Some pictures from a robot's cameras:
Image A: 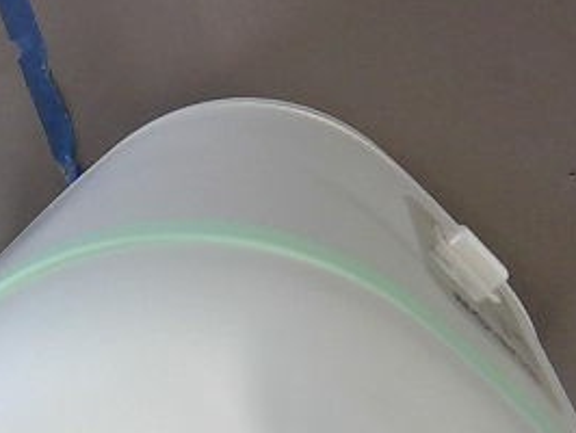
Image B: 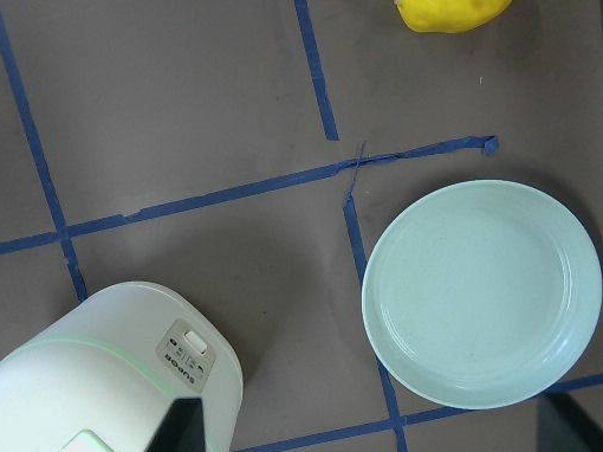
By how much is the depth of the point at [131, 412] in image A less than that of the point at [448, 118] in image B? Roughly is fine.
0.29 metres
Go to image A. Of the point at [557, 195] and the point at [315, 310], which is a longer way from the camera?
The point at [557, 195]
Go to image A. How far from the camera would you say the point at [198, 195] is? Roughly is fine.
0.19 metres
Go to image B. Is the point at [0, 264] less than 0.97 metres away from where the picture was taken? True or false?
True
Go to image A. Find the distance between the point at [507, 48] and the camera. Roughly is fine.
0.30 metres
